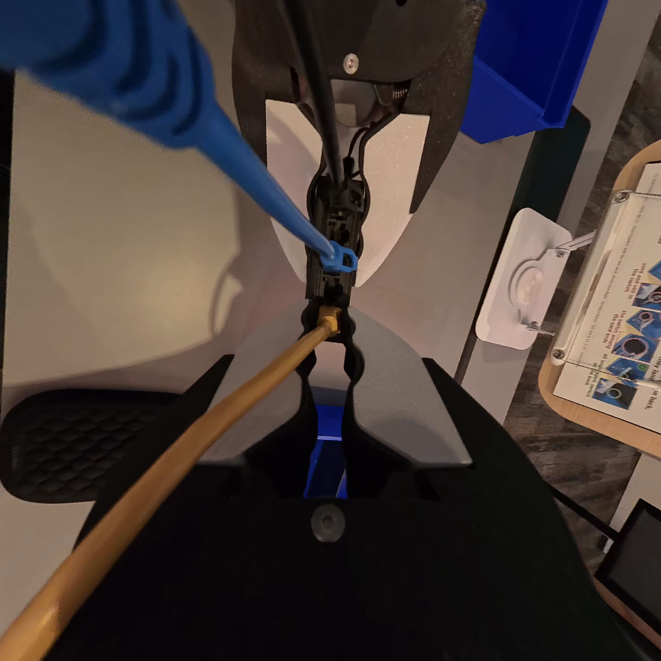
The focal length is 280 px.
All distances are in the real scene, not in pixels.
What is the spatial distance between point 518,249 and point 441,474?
1.725 ft

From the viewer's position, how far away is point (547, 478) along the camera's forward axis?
7.148 feet

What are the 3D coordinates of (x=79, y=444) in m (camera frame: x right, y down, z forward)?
(-0.259, 0.118, 0.286)

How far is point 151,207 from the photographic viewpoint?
27.4 centimetres

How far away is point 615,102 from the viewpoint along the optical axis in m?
0.47

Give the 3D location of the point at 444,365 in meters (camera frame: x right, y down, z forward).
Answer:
(0.196, 0.060, 0.475)

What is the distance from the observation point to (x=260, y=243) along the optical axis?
1.047 feet

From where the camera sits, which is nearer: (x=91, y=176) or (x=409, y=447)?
(x=409, y=447)

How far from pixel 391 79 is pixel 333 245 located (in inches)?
2.58

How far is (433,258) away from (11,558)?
626 millimetres

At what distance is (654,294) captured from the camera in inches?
11.96

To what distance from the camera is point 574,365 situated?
1.132ft

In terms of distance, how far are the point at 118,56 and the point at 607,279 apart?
0.46 metres

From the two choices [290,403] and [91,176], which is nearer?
[290,403]

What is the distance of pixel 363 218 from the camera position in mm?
145

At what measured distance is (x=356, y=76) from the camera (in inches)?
4.24

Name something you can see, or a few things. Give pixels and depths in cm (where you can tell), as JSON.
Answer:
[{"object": "black cord", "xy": [329, 143]}, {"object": "blue plug", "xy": [338, 258], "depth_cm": 12.2}]

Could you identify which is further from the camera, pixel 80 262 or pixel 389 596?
pixel 80 262
